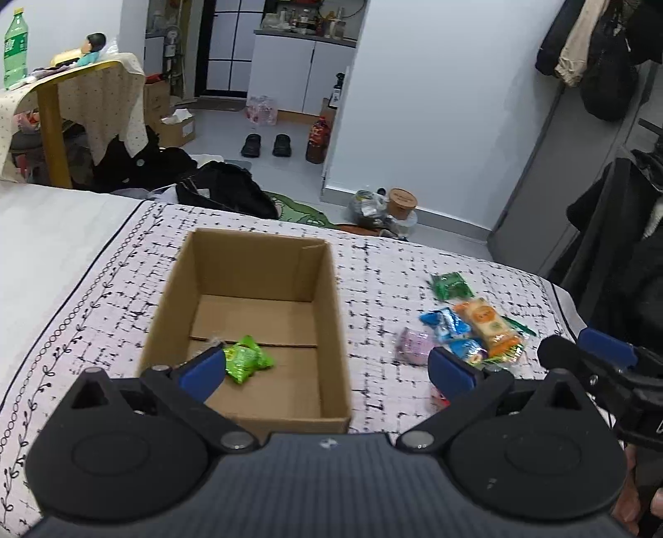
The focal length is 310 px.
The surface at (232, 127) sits 2.047 m from the camera.
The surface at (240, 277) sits 0.355 m from the camera.
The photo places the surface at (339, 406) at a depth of 0.225 m.
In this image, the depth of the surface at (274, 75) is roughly 2.073 m.
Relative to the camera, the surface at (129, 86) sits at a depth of 0.641 m.
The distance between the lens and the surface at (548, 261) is 1.037 m.
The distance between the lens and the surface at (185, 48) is 2.157 m.
